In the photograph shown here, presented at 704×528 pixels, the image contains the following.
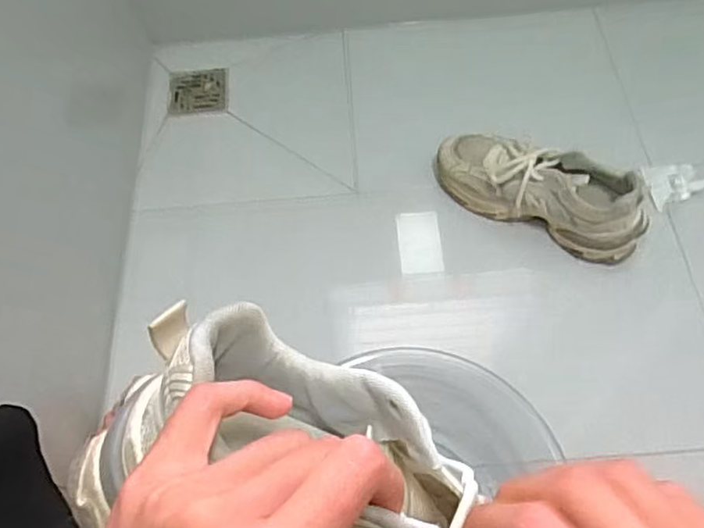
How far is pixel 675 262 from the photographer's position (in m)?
0.872

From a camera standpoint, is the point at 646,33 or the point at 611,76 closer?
the point at 611,76

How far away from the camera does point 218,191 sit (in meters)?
0.927

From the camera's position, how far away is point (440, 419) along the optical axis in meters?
0.796

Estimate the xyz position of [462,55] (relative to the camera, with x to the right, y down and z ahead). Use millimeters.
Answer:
(201, -380, 1140)

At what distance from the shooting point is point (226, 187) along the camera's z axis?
3.052ft

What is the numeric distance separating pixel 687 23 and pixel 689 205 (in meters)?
0.346

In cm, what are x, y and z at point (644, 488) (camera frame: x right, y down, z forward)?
(10.1, 7.7, 21.7)

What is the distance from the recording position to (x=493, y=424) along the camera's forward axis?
77.6cm

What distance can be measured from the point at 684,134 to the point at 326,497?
50.58 inches

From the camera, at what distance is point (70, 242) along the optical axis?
2.581ft

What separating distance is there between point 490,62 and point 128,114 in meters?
0.643

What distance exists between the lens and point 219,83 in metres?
1.103

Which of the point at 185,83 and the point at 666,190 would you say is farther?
the point at 185,83

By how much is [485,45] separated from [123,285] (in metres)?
0.744

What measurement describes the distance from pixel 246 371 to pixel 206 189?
661mm

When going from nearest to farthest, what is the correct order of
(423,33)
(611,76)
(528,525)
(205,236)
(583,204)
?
(528,525), (583,204), (205,236), (611,76), (423,33)

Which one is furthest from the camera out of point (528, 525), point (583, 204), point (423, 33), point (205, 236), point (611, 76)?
point (423, 33)

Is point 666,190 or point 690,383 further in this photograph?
point 666,190

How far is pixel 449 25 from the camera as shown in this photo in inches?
44.94

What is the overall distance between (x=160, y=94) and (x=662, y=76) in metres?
0.956

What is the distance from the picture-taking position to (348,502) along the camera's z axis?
0.602 ft

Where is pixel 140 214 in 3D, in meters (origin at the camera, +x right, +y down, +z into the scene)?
(-0.312, -0.073, 0.914)
